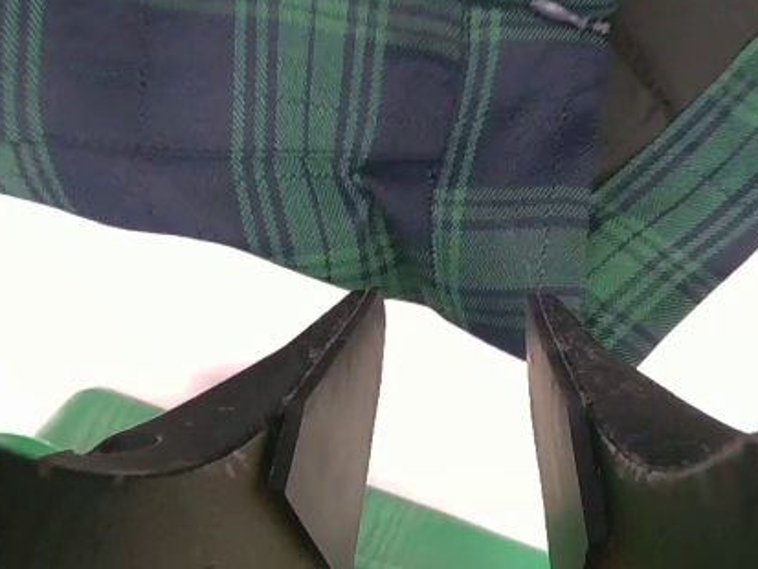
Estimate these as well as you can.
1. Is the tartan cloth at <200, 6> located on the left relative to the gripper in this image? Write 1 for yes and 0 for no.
1
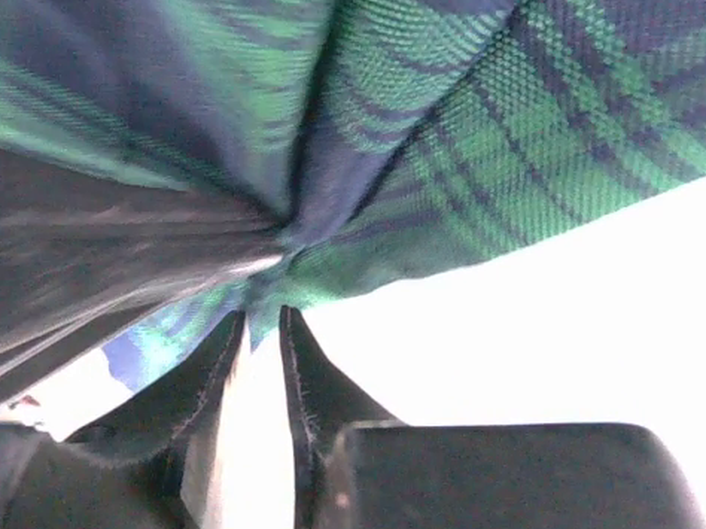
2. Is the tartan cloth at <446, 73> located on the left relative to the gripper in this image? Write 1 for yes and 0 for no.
0
